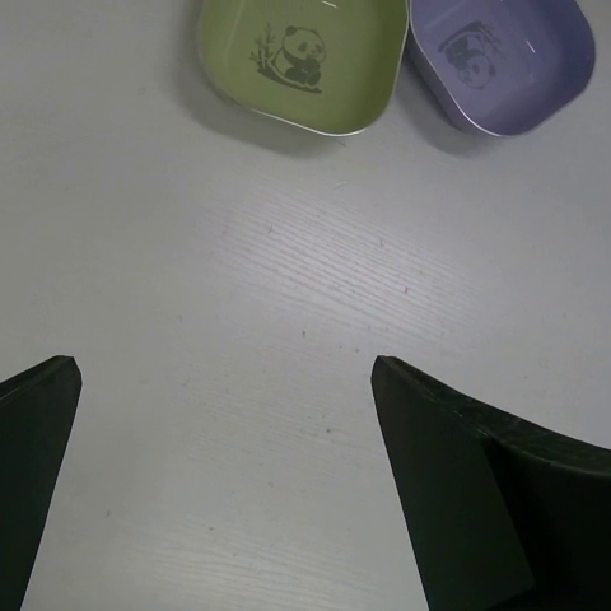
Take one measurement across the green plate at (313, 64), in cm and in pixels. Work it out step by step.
Physical span ≈ 13.8 cm
Edges: (205, 67), (397, 67)
Span in the image = 397 − 205 = 192 px
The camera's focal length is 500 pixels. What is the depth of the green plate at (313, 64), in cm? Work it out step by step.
Distance = focal length × physical span / span in the image = 500 × 13.8 / 192 = 35.9 cm
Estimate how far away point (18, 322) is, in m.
0.32
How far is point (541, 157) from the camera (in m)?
0.41
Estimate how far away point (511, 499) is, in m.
0.07
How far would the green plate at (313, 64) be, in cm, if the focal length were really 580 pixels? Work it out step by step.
Distance = focal length × physical span / span in the image = 580 × 13.8 / 192 = 41.7 cm
